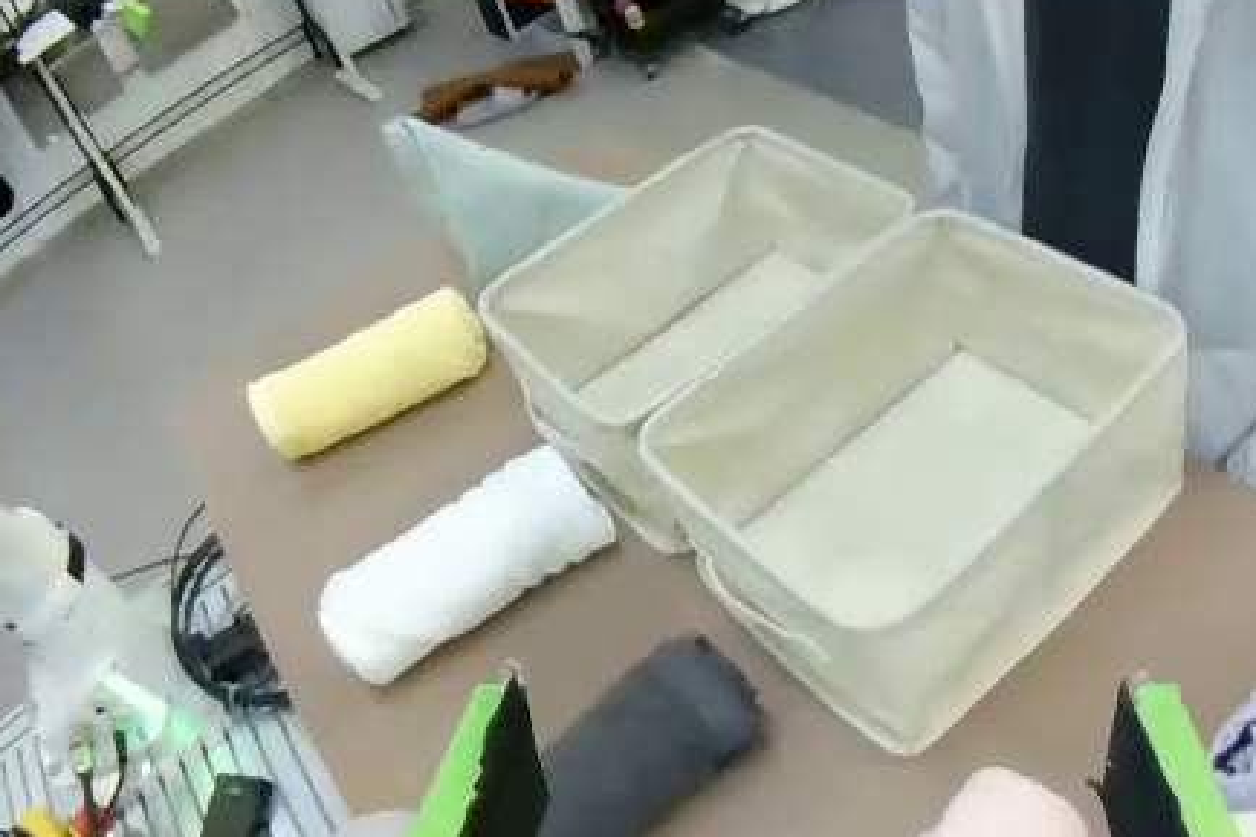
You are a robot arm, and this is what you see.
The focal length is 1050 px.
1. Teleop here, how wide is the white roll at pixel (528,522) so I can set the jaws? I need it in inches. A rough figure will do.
For the white roll at pixel (528,522), the width is 3 inches.
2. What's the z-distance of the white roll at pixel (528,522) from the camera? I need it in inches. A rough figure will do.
From the lens, the white roll at pixel (528,522) is about 28 inches away.
